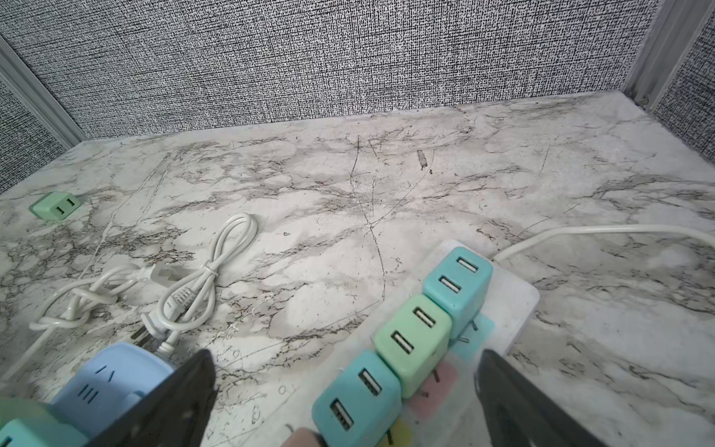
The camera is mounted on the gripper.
- Could you tell me how far apart point column 143, row 101 and the long white power strip near column 515, row 298 really are?
- About 0.786 m.
- Tell me the distance from the camera to the long white power strip near column 515, row 298.
- About 0.197 m.
- Which one is deeper in the image, point column 613, row 251 or point column 482, row 40?
- Point column 482, row 40.
